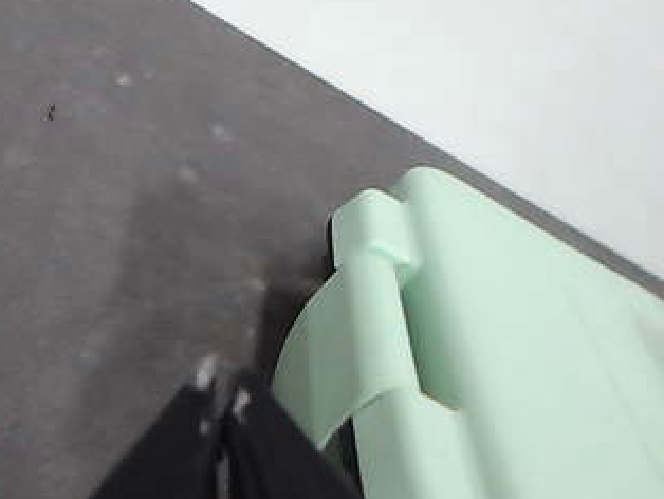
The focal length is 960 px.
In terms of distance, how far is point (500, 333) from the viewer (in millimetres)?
330

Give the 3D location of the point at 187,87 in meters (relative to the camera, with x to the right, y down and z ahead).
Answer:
(-0.087, -0.098, 0.571)

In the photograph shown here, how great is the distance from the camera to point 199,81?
1.941 ft

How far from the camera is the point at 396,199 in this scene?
405mm

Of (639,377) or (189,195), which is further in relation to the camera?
(189,195)

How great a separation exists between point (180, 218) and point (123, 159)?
44 millimetres

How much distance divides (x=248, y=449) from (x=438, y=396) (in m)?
0.206

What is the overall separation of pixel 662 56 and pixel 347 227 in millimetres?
467

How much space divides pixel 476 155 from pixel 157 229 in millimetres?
415

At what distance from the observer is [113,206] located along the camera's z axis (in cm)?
41.9

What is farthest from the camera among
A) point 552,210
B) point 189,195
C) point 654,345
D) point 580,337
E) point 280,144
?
point 552,210

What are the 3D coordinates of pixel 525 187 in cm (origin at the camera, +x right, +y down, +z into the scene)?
(15.6, -5.2, 80.5)

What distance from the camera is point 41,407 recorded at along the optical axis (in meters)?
0.303

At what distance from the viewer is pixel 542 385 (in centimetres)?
31.7

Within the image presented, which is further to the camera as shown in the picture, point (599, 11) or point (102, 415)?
point (599, 11)

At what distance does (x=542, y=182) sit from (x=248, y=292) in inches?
17.03

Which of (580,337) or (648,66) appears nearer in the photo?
(580,337)

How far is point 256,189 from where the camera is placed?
0.520 metres

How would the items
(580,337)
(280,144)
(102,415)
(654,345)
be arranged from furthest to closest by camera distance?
1. (280,144)
2. (654,345)
3. (580,337)
4. (102,415)

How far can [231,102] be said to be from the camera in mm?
594

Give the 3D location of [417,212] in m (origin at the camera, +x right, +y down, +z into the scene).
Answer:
(0.034, -0.015, 0.387)

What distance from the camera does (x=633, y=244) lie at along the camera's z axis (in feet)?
2.756

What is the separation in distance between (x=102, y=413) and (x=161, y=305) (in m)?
0.074
